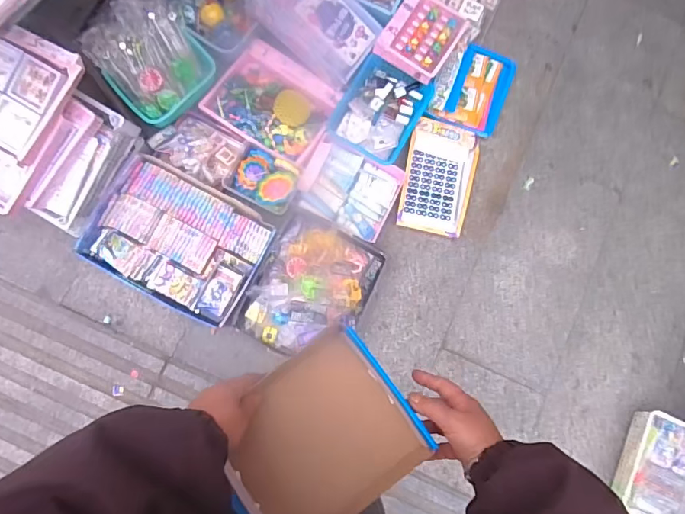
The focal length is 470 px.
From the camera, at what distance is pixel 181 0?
1124 mm

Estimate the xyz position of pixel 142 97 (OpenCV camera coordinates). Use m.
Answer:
(-0.474, -0.379, 1.123)

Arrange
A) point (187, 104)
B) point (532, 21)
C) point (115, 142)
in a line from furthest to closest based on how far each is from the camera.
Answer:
point (532, 21) → point (187, 104) → point (115, 142)

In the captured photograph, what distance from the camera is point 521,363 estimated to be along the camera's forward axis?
1202mm

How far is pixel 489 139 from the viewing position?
4.155 ft

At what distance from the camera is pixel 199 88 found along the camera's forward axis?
115.7 cm

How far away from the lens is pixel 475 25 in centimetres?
129.6

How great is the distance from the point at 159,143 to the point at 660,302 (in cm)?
133.3

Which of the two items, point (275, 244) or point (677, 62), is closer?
point (275, 244)

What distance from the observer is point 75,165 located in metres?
1.013

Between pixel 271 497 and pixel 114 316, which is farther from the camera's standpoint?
pixel 114 316

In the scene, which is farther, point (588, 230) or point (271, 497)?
point (588, 230)

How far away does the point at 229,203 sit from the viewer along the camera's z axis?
112.9 centimetres

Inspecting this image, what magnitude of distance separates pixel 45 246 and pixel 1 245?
11.2 cm

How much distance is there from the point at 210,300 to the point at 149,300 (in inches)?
6.74

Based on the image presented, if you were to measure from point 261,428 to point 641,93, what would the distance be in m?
1.389

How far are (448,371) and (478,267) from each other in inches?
11.02

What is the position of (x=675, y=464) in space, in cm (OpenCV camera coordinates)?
(79.3, 49.3, 112.8)

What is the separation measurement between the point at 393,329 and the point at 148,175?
69.8 cm

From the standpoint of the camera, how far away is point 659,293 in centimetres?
123.9

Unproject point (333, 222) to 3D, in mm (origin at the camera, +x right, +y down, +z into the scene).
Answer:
(-22, -86, 1181)

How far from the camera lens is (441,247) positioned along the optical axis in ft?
4.017

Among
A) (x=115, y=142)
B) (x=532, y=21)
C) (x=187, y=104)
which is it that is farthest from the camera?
(x=532, y=21)
